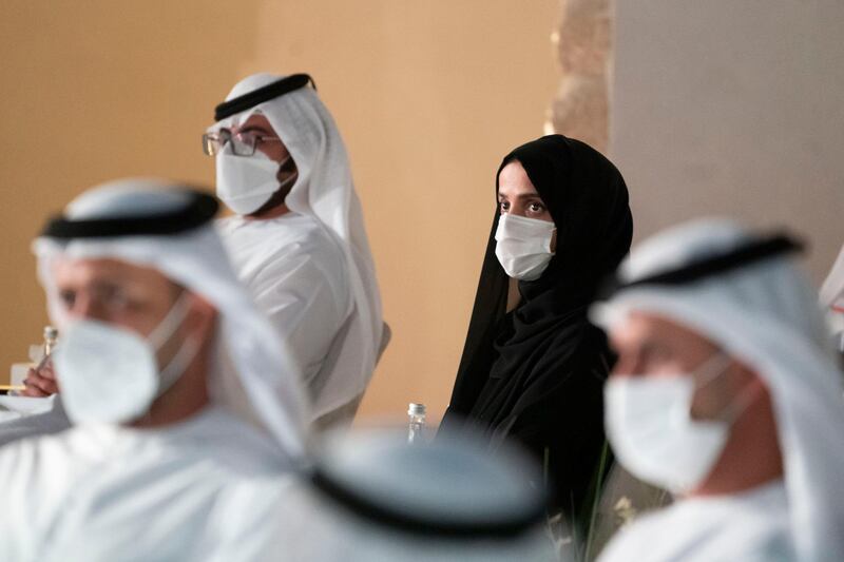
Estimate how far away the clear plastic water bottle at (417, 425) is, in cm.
779.7
